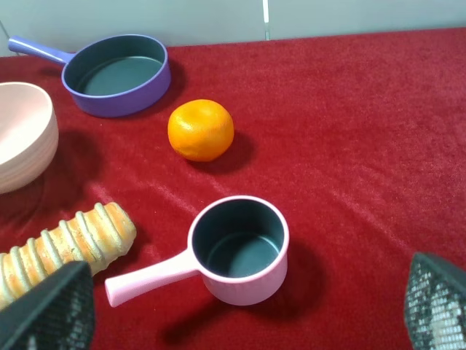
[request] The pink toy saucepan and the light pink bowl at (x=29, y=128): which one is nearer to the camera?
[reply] The pink toy saucepan
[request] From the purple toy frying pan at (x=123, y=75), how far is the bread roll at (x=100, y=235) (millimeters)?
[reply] 300 mm
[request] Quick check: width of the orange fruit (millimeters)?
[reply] 73 mm
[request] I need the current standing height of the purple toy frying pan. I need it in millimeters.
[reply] 48 mm
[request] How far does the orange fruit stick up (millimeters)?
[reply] 58 mm
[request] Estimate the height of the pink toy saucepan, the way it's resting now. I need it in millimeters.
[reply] 66 mm
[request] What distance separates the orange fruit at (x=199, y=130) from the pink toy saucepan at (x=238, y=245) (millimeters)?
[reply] 128 mm
